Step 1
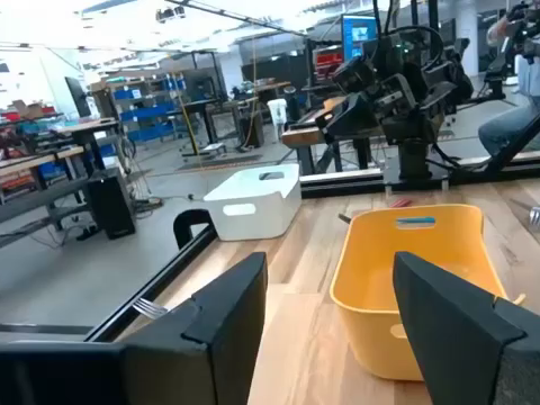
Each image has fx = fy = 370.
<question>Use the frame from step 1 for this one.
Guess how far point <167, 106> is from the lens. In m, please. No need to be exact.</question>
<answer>Roughly 5.2 m</answer>
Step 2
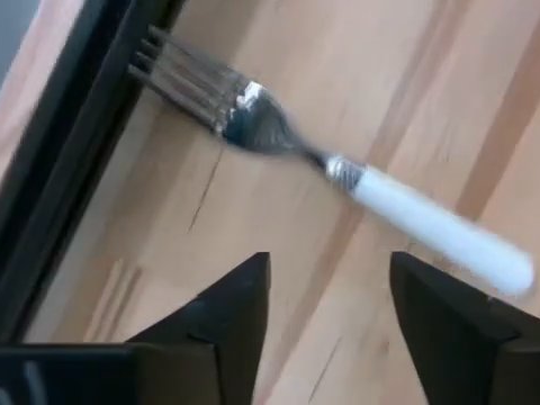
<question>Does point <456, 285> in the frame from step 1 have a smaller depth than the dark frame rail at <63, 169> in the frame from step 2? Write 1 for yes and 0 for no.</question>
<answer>1</answer>
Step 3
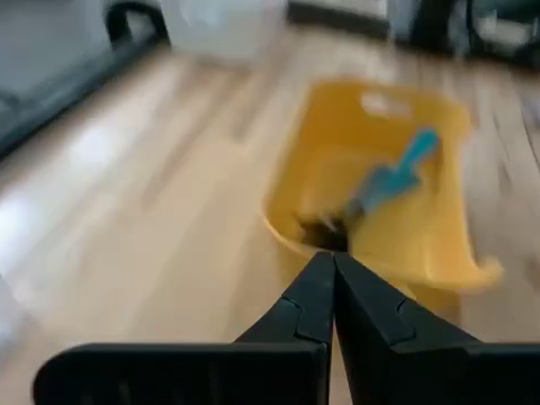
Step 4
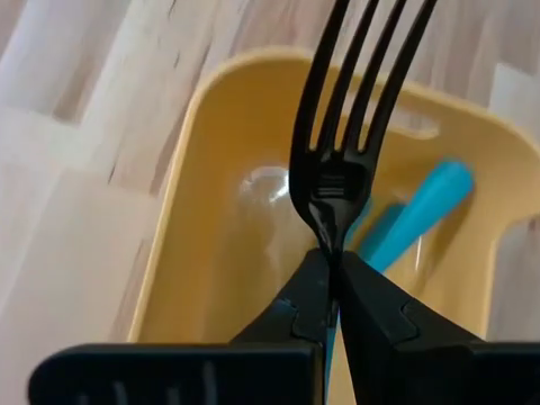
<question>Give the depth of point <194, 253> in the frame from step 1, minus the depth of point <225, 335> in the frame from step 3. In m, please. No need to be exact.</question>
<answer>0.4 m</answer>
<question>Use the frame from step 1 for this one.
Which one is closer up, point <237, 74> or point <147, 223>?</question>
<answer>Point <147, 223></answer>
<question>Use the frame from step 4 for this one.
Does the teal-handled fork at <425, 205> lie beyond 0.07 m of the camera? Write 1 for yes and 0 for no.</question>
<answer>1</answer>
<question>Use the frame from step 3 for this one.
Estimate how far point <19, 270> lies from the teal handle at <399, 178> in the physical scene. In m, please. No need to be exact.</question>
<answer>Roughly 0.3 m</answer>
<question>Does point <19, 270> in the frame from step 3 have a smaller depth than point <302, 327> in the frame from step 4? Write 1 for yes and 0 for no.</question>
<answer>0</answer>
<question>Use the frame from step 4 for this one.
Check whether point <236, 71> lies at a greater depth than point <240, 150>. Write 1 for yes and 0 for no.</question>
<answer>0</answer>
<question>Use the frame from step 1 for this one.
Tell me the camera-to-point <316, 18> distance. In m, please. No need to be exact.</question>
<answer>Roughly 4.5 m</answer>
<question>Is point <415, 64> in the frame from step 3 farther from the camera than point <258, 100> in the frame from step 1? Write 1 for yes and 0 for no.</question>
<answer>0</answer>
